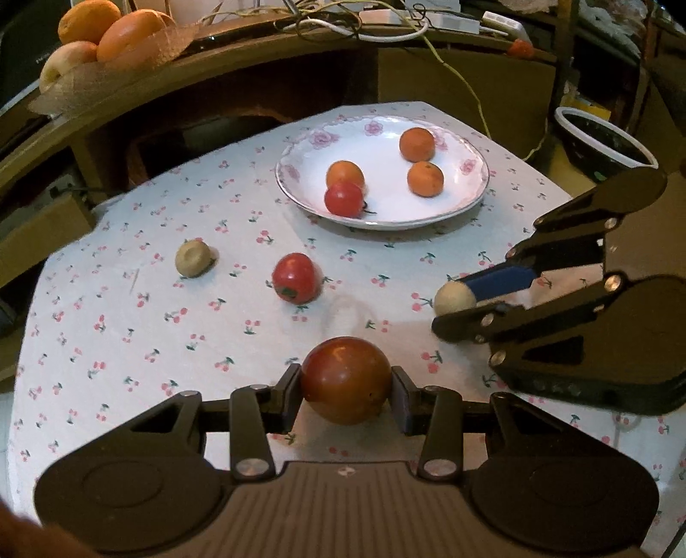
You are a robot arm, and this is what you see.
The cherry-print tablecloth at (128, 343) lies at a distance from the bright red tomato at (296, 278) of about 13.5 cm.
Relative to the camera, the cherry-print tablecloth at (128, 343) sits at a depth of 19.0 cm.
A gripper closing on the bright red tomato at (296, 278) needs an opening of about 3.0 cm.
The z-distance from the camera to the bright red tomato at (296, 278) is 19.1 cm.
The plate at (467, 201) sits 21.6 cm from the camera.
